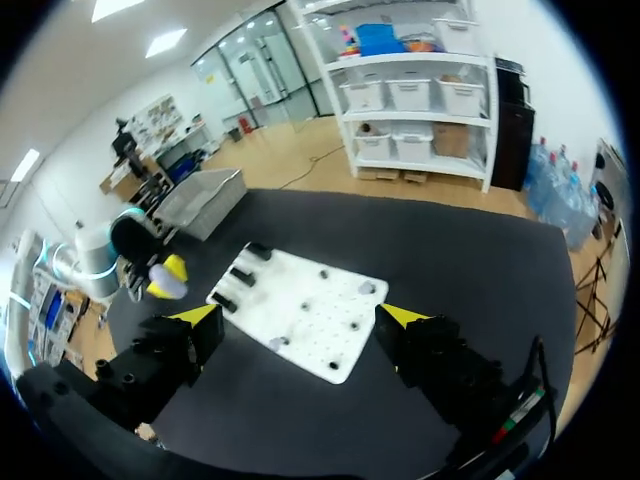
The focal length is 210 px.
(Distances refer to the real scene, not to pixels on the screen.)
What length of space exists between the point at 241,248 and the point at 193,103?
4563 millimetres

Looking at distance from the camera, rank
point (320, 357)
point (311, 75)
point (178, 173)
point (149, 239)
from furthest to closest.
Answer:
point (178, 173) → point (311, 75) → point (149, 239) → point (320, 357)

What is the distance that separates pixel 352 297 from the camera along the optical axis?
290mm

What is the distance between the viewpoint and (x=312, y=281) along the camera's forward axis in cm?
33.2

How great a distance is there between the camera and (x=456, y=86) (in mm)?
758

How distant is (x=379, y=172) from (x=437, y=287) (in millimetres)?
1567

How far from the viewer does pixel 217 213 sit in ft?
1.79

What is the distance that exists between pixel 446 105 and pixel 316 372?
1.45 metres

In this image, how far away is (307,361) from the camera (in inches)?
9.70

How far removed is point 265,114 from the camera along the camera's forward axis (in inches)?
149.15

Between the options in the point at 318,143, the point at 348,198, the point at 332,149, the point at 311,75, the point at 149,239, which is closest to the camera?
the point at 149,239

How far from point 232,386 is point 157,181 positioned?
95.36 inches

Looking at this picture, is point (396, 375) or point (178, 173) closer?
point (396, 375)

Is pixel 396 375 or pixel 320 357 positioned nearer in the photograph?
pixel 396 375

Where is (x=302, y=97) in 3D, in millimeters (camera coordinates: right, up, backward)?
(-84, 2373, -3145)

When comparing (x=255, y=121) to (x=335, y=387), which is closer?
(x=335, y=387)

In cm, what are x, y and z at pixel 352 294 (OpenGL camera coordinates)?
(6.5, -8.9, -29.4)

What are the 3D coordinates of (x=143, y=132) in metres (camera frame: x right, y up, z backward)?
(-2.966, 1.831, -2.639)

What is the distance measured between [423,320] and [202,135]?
4.81m

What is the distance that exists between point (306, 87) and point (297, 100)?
0.30 meters

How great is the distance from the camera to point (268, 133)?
350.0 centimetres

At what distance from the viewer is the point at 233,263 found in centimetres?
41.8

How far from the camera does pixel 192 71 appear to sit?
2995 millimetres
